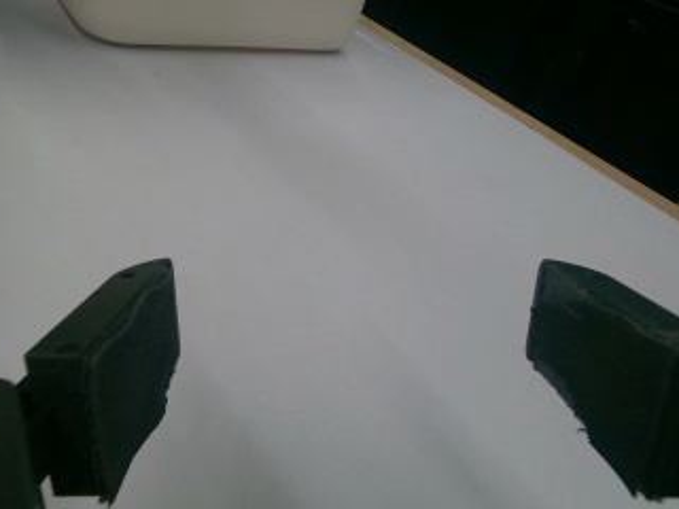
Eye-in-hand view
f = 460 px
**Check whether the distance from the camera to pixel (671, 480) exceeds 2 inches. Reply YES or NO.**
YES

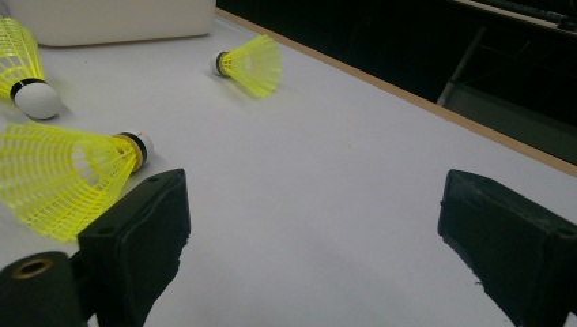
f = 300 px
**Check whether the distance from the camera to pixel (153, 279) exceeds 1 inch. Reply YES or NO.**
YES

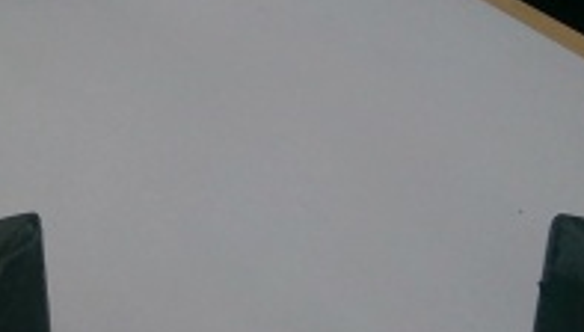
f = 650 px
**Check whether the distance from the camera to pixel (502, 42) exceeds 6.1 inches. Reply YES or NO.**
YES

